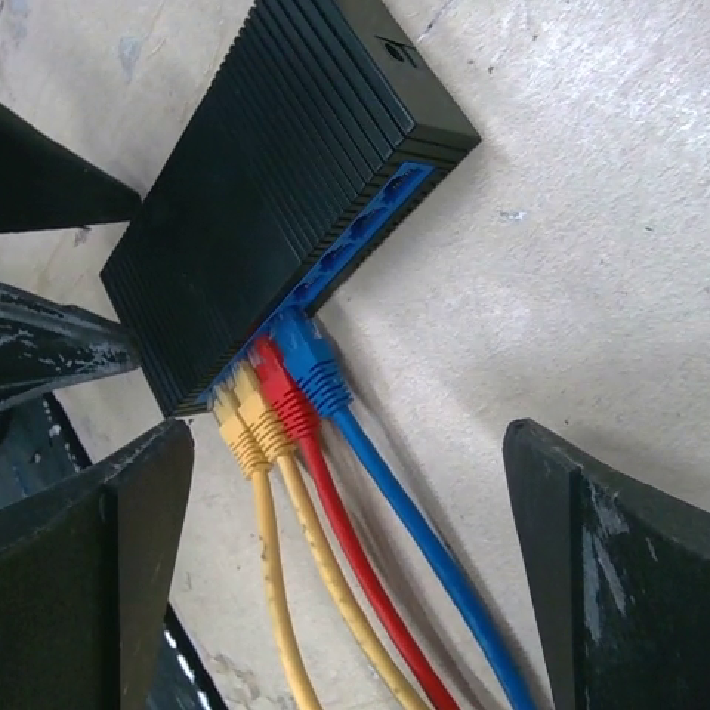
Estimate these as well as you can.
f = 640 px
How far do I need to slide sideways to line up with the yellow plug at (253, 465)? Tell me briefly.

Close to 3.2 cm to the left.

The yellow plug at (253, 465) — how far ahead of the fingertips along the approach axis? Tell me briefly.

4.1 cm in the pointing direction.

